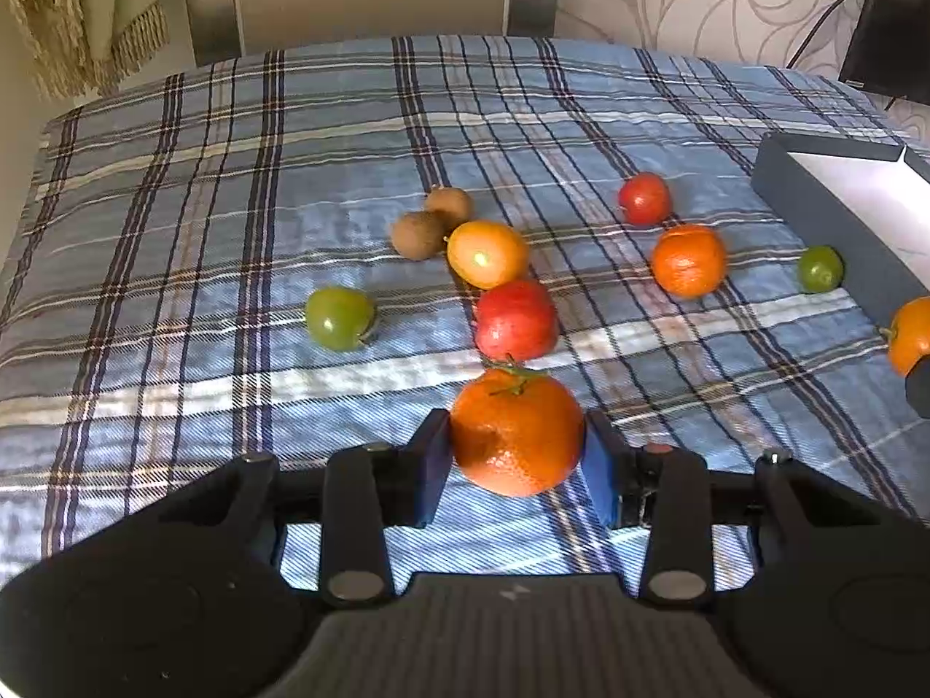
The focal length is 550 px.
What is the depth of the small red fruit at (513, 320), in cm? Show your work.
True size ≈ 3.2 cm
Endpoints: (476, 320), (556, 320)
Size in pixels = 556 - 476 = 80 px
Depth = focal length · true size / size in pixels = 550 · 3.2 / 80 = 22.0 cm
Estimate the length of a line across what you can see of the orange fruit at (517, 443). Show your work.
True size ≈ 3.5 cm
Endpoints: (517, 367), (517, 496)
Size in pixels = 496 - 367 = 129 px
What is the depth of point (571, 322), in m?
0.247
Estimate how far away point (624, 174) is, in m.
0.345
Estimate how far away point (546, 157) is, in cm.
35.3
